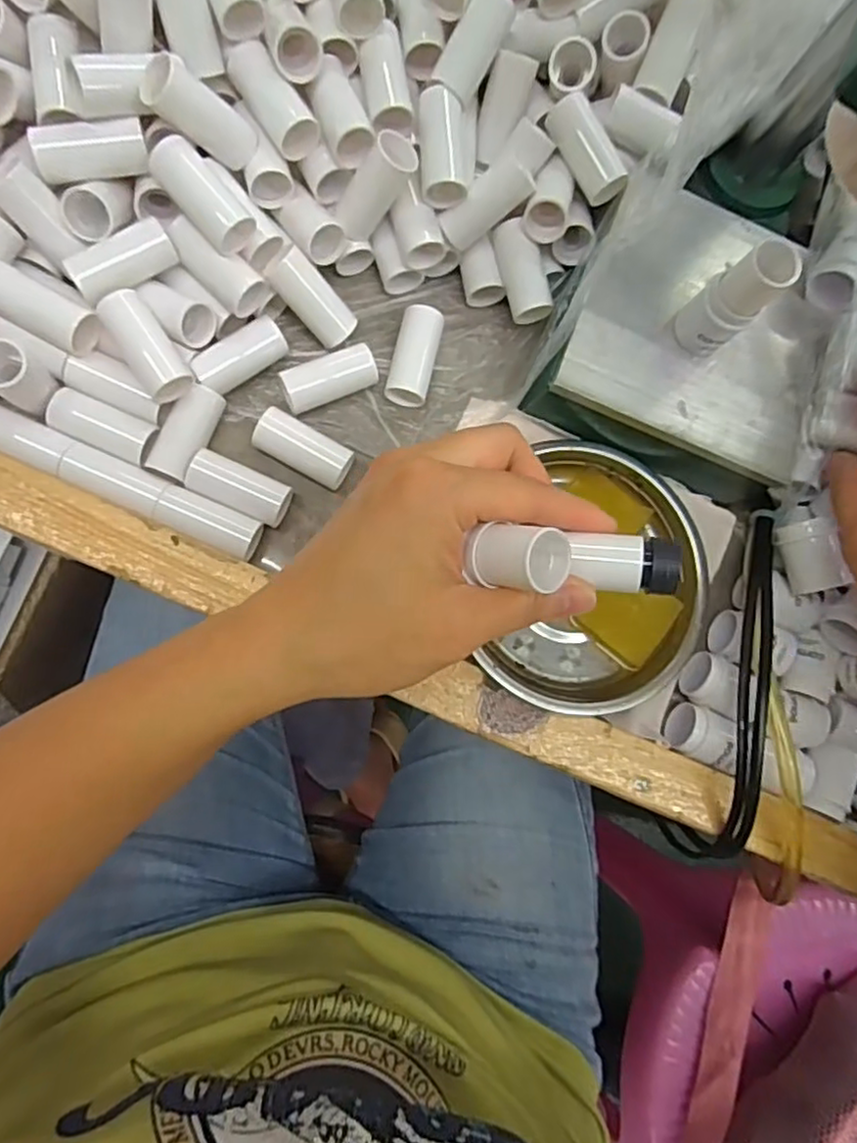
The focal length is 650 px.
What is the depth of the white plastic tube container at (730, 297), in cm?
28.6
